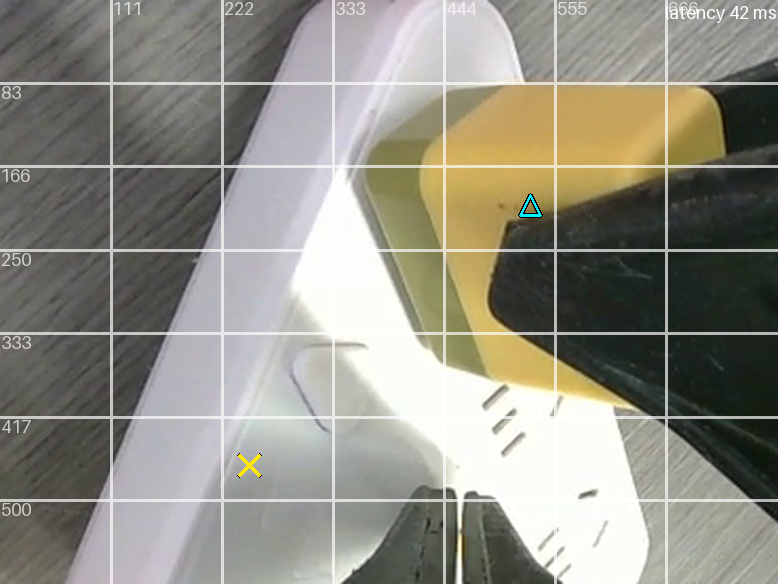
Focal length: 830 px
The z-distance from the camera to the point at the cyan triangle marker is 10.1 cm.
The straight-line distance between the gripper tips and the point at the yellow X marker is 3.9 cm.
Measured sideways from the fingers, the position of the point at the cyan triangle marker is 1.0 cm right.
